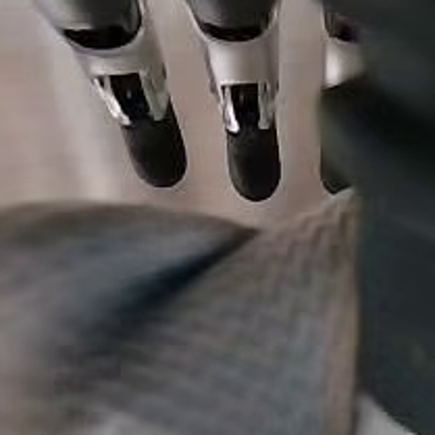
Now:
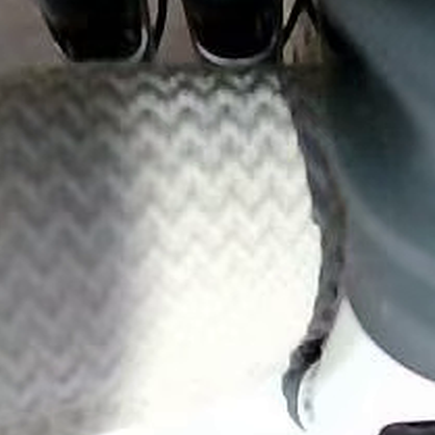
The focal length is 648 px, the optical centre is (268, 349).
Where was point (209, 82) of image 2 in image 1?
moved
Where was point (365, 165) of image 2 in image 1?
on the gripper
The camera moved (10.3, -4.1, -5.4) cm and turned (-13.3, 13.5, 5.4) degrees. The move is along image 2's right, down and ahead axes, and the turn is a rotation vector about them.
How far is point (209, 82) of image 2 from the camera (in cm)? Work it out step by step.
Same point in image 1: it moved, so can't triangulate
Depth by eye ≈ 7.7 cm
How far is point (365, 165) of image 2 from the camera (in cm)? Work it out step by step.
Same point in image 1: it moves with the camera, so can't triangulate
Depth by eye ≈ 7.1 cm
